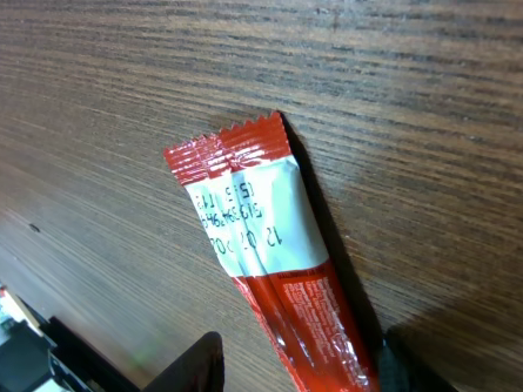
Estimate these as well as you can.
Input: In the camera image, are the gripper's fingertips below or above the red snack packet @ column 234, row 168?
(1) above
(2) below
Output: (2)
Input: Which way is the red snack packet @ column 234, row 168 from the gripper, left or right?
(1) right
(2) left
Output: (2)
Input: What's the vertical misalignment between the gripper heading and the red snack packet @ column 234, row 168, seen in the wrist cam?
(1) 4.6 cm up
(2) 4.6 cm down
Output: (1)
